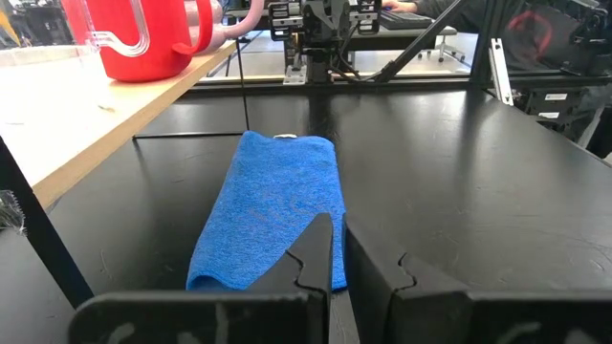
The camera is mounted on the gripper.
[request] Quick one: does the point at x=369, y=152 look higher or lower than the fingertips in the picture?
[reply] Higher.
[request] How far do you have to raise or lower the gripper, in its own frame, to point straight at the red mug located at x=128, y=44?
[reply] Up: 66 mm.
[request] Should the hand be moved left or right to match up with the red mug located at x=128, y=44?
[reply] Left.
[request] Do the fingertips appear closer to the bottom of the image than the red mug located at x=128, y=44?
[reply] Yep.
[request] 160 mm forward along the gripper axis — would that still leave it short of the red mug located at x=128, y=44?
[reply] Nope.
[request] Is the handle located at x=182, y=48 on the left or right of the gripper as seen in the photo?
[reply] Left.
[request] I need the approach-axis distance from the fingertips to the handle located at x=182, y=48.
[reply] 175 mm.
